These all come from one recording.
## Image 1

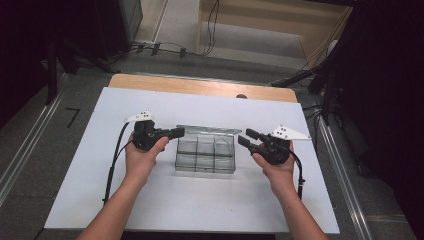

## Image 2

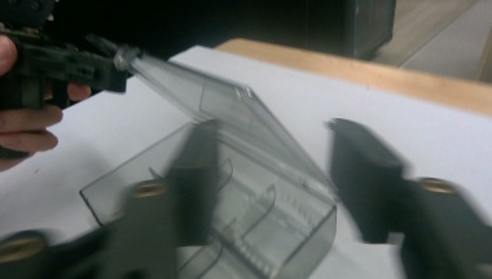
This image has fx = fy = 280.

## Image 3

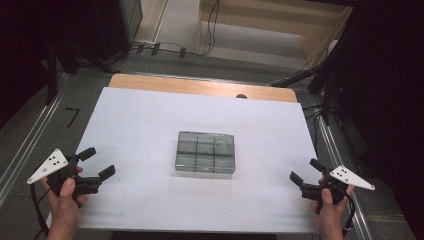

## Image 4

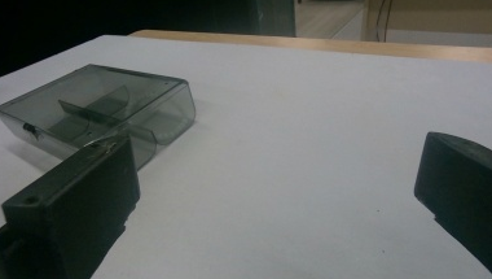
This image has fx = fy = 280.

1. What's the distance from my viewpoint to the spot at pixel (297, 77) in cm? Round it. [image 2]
It's roughly 43 centimetres from the lens.
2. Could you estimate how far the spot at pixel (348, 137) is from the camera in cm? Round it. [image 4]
I'd estimate 25 centimetres.
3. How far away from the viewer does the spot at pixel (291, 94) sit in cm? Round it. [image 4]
Maybe 34 centimetres.
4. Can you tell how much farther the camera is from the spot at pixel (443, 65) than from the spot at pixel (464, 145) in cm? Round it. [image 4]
Roughly 26 centimetres.
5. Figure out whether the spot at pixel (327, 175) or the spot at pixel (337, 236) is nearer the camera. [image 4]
I'd say the spot at pixel (337, 236).
